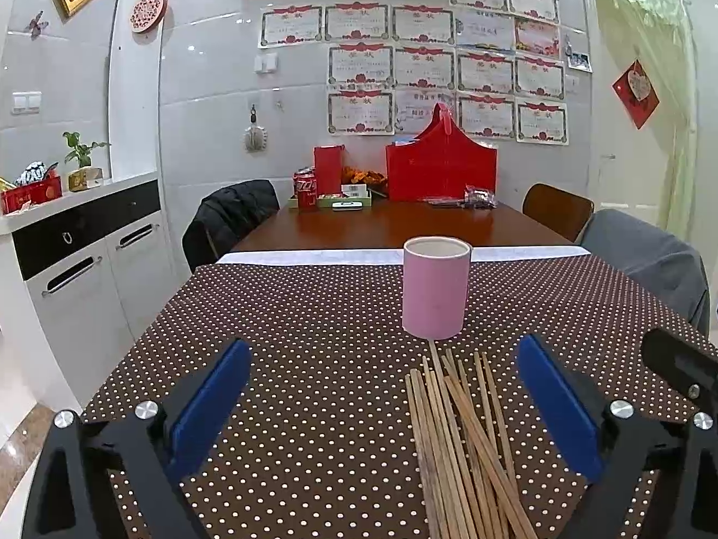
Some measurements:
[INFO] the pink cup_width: 77 mm.
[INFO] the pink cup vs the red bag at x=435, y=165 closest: The pink cup.
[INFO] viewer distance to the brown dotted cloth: 197 mm.
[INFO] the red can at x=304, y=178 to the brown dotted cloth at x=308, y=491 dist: 983 mm.
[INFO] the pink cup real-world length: 133 mm.
